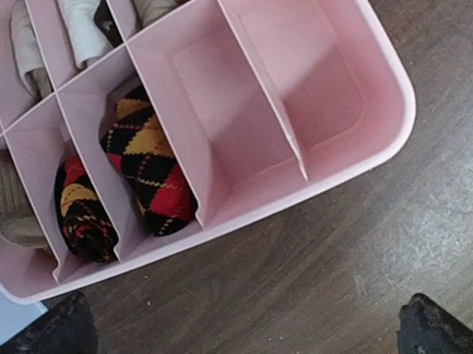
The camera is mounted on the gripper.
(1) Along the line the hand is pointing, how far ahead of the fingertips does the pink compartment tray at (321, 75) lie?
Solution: 173 mm
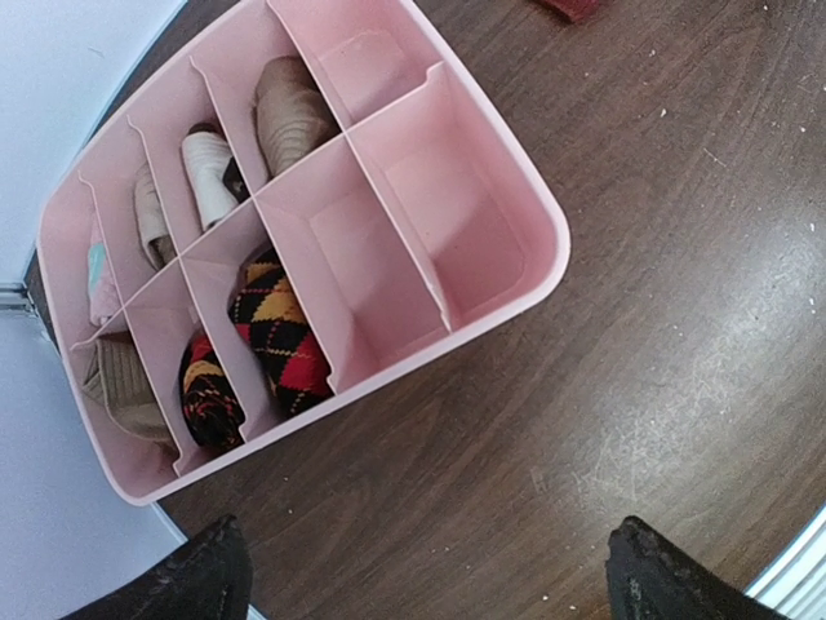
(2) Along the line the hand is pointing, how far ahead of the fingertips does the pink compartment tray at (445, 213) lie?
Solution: 196 mm
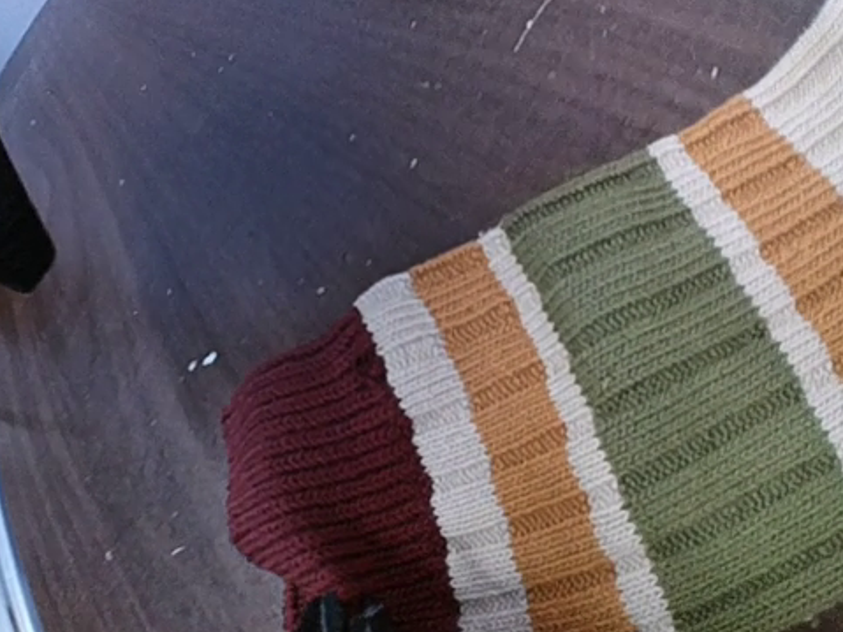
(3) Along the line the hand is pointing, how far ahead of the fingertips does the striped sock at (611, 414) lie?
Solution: 10 mm
